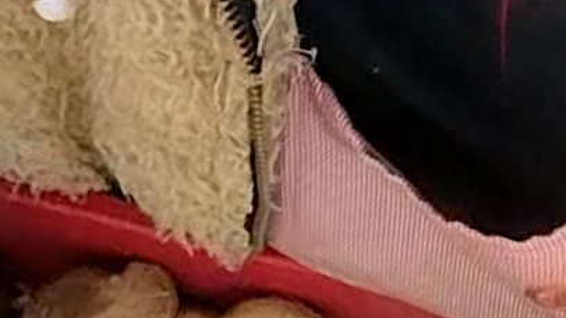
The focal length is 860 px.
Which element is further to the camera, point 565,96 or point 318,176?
point 318,176

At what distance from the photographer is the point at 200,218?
0.910ft

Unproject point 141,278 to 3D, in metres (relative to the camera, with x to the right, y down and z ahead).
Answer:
(-0.053, 0.045, 0.338)

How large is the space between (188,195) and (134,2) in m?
0.08

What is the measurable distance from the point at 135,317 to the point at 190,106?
128 millimetres

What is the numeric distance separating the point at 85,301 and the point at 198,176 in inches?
4.03

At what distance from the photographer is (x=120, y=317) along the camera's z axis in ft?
1.09

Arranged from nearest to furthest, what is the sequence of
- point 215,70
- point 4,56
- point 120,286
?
point 215,70, point 4,56, point 120,286

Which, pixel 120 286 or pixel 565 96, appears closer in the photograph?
pixel 565 96

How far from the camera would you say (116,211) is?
0.35 metres

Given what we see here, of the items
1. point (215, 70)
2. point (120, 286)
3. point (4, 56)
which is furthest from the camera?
point (120, 286)

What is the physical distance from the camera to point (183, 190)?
0.882 ft

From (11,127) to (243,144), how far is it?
0.08 metres

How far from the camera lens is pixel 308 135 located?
24.4 cm

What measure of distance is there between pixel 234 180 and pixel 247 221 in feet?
0.06

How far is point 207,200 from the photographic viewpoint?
0.866 feet

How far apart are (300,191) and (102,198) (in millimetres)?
106

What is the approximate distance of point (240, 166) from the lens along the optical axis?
0.795 ft

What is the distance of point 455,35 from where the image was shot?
219 millimetres

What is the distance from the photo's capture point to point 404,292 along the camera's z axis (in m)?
0.29

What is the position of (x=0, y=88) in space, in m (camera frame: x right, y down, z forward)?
(-0.079, -0.020, 0.258)

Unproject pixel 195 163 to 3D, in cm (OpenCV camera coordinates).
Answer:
(-2.4, 0.1, 25.3)

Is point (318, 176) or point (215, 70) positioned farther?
point (318, 176)
